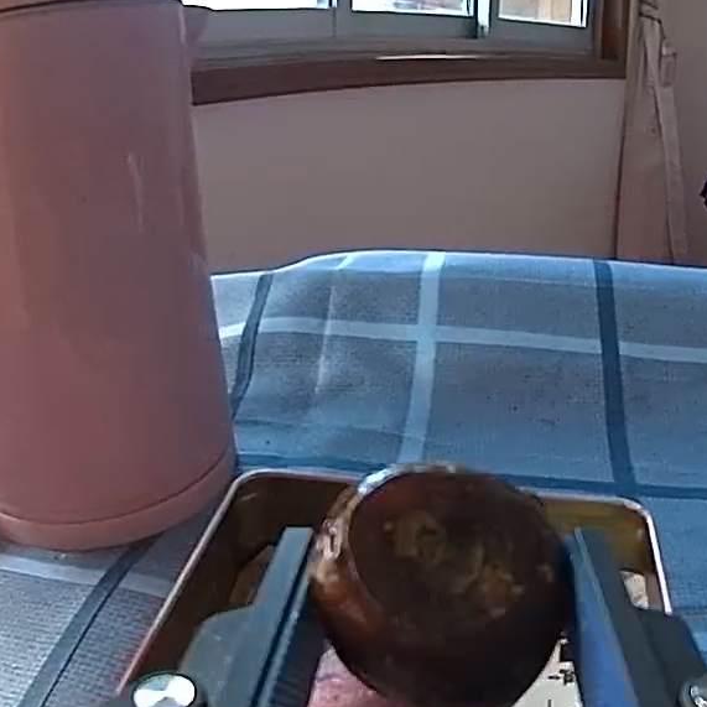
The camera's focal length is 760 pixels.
Can the hand, opened 70 millimetres, get around the dark brown fruit at <441, 571>? True or false?
=> true
Which sits further from the lens, the pink kettle or the dark brown fruit at <441, 571>?
=> The pink kettle lies farther out.
